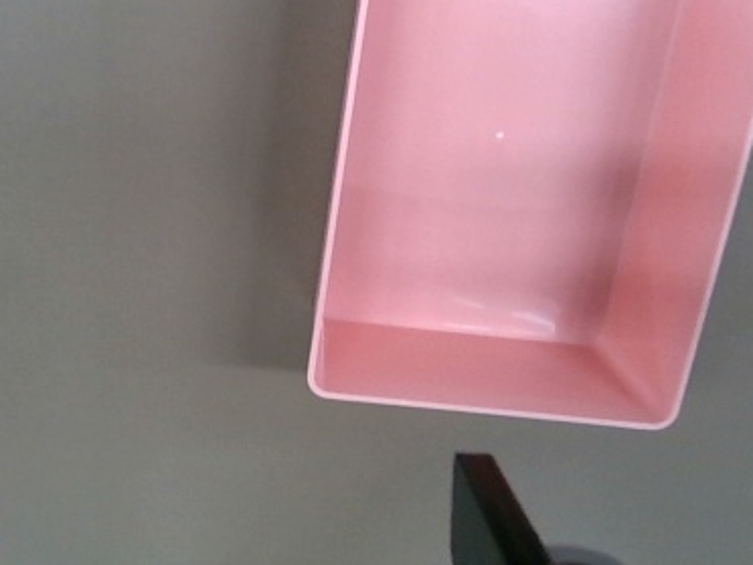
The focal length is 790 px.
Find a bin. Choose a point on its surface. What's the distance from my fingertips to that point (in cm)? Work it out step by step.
Where the fingertips would meet: pixel (228, 466), depth ≈ 16.4 cm
Bin: pixel (549, 146), depth ≈ 55.7 cm
Ahead = object depth - fingertip depth = 55.7 - 16.4 = 39.3 cm
Right of the fingertips ≈ 20.2 cm
Down from the fingertips ≈ -8.4 cm
Total distance = sqrt(ahead^2 + right^2 + down^2) = sqrt(39.3^2 + 20.2^2 + (-8.4)^2) = 45.0 cm
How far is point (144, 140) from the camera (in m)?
0.551
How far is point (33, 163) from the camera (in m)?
0.554
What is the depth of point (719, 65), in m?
0.491
